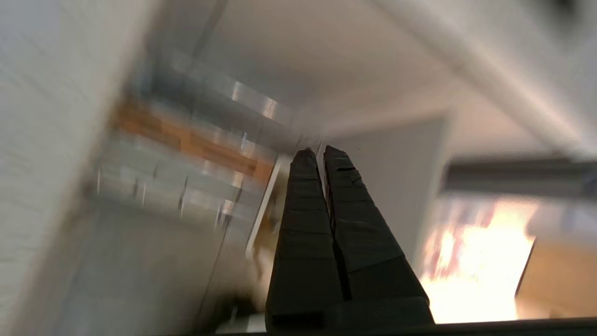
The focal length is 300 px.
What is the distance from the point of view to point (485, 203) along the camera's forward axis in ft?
2.510
